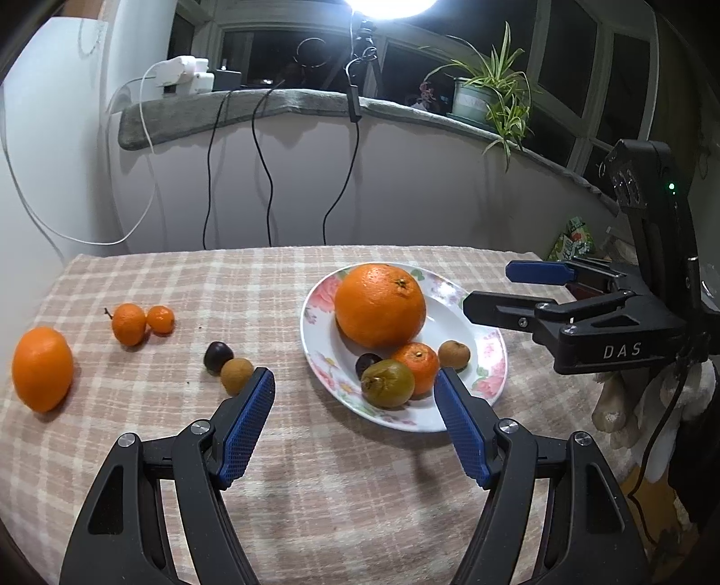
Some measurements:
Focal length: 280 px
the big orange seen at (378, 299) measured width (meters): 0.07
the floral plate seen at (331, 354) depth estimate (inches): 8
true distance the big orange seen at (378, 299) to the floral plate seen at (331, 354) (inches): 2
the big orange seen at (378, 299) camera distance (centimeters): 20
